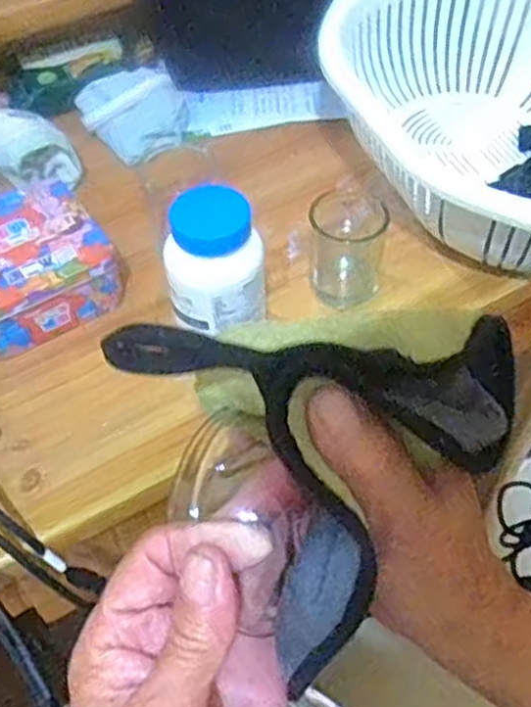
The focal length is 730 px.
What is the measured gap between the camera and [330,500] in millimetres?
241

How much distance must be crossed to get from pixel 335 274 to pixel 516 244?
127 millimetres

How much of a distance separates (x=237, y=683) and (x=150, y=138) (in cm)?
44.7

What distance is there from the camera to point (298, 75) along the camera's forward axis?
26.39 inches

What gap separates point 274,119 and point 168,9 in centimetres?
12.9

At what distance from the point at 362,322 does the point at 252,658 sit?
0.442 feet

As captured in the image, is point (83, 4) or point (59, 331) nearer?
point (59, 331)

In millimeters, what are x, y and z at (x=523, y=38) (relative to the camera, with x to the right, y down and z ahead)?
(218, -266, 605)

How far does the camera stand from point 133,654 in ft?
0.859

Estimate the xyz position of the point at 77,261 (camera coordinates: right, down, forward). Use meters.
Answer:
(-0.123, -0.060, 0.478)

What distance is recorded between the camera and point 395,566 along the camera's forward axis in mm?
267

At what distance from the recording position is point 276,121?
64.3 centimetres

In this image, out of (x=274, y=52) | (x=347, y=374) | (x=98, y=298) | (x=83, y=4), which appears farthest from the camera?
(x=274, y=52)

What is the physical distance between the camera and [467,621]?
279 millimetres

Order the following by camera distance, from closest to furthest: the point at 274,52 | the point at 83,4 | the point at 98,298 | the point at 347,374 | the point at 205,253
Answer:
the point at 347,374, the point at 205,253, the point at 98,298, the point at 83,4, the point at 274,52

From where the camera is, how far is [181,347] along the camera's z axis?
0.234m

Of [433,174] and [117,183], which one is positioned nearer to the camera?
[433,174]

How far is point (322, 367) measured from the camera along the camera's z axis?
0.804 feet

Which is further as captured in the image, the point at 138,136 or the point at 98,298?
the point at 138,136

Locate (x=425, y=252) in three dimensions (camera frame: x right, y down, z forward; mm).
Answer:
(118, -75, 537)

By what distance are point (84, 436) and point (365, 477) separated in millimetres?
254

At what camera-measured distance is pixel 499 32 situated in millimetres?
610
